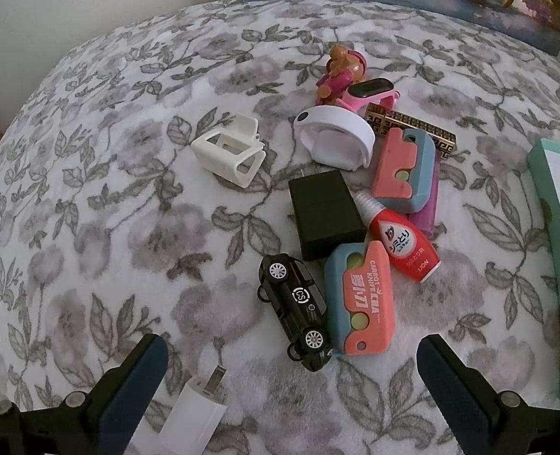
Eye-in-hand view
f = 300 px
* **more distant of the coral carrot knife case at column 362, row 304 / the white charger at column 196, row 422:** The coral carrot knife case
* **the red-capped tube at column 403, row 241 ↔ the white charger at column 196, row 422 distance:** 17 cm
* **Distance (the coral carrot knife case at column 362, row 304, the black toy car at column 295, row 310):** 4 cm
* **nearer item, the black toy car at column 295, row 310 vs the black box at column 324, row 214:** The black toy car
